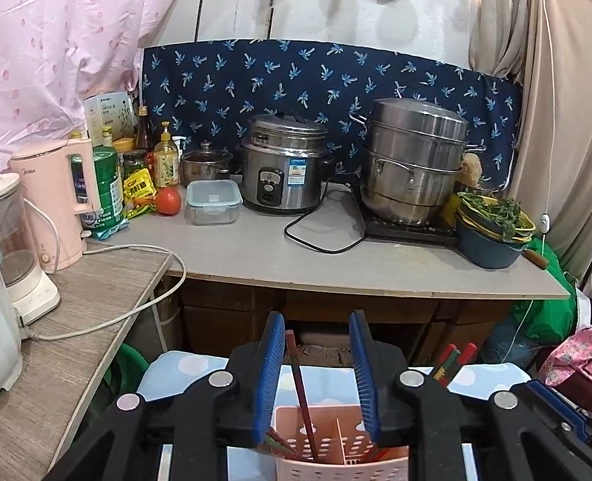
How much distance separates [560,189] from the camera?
90.9 centimetres

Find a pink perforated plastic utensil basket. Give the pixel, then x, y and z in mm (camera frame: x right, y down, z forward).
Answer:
(341, 470), at (35, 196, 212)

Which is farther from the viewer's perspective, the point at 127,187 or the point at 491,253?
the point at 127,187

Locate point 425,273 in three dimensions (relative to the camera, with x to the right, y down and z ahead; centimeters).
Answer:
(30.7, 7.8, 69.5)

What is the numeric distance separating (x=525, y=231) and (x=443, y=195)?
0.825 ft

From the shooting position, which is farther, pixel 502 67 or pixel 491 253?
pixel 502 67

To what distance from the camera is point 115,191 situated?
67.3cm

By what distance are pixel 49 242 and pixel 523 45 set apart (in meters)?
1.552

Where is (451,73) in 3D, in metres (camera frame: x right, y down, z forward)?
(0.549, -0.603, 0.909)

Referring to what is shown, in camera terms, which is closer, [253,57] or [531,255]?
[531,255]

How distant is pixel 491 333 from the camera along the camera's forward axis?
958mm

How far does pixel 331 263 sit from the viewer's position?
695mm

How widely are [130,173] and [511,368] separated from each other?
1086mm

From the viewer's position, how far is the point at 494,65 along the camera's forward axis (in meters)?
0.890

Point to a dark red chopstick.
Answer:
(301, 391)

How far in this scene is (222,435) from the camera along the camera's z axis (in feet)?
0.217

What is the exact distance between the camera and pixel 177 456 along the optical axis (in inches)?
2.03

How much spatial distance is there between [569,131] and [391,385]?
1.295m

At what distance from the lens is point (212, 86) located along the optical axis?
98.9 cm
